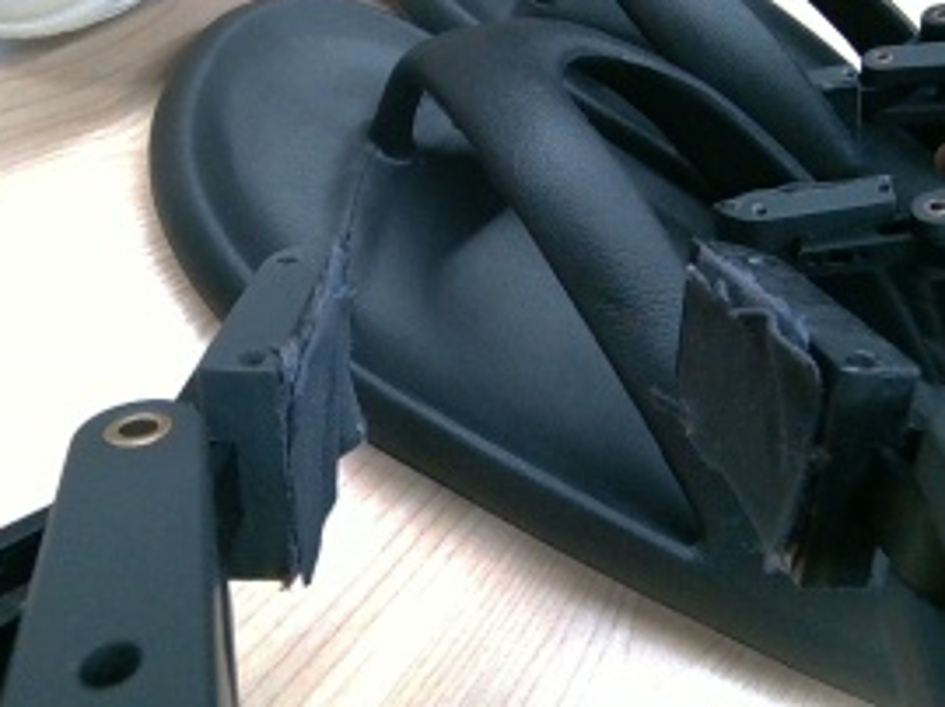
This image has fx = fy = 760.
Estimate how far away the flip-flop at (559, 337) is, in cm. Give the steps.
True size ≈ 12.0 cm
Edges: (471, 495), (700, 86)
Size in pixels = sqrt((700 - 471)^2 + (495 - 86)^2) = 469 px
Depth = focal length * true size / size in pixels = 760 * 12.0 / 469 = 19.4 cm
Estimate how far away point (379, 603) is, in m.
0.165
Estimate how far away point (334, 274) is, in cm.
9.7
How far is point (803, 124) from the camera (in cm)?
19.8
